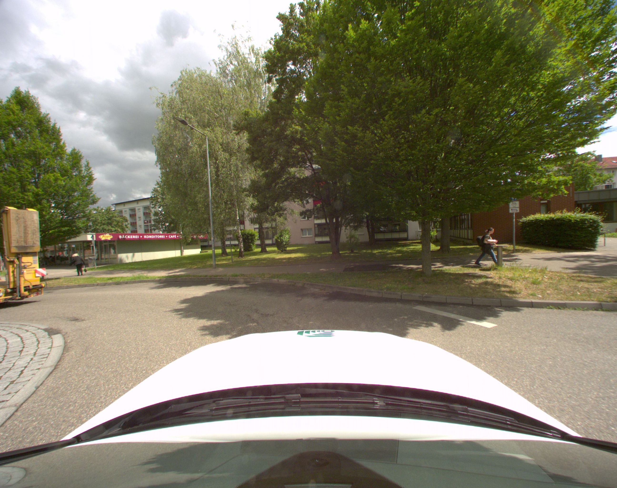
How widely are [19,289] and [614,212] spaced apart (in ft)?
111

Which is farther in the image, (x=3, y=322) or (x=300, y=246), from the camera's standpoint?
(x=300, y=246)

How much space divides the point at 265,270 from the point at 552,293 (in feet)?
34.4

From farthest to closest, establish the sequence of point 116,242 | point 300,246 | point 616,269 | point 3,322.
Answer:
1. point 300,246
2. point 116,242
3. point 616,269
4. point 3,322

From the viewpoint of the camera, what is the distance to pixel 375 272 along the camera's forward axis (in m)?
9.24

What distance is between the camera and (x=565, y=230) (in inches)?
466

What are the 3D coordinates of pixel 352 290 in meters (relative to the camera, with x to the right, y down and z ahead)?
(1.20, 1.41, 6.91)

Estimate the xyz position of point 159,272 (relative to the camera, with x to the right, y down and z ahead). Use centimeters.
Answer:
(-983, 189, 1477)

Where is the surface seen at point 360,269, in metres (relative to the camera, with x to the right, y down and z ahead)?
(2.11, 1.17, 10.22)

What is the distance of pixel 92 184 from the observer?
1503cm

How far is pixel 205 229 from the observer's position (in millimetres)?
16962

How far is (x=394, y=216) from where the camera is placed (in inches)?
262

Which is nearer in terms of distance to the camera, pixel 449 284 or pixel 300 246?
pixel 449 284

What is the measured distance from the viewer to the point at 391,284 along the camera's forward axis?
6.71 meters

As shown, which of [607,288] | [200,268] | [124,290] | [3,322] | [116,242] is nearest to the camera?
[607,288]

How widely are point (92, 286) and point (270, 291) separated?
1103 centimetres

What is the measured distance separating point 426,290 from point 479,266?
444cm

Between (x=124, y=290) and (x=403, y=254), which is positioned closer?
(x=124, y=290)

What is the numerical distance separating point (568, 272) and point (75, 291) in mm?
19376

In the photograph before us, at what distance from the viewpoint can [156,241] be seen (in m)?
29.6

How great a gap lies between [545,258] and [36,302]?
19878 mm

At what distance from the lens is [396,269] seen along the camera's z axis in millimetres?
9504

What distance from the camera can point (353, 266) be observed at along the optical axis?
1105 centimetres
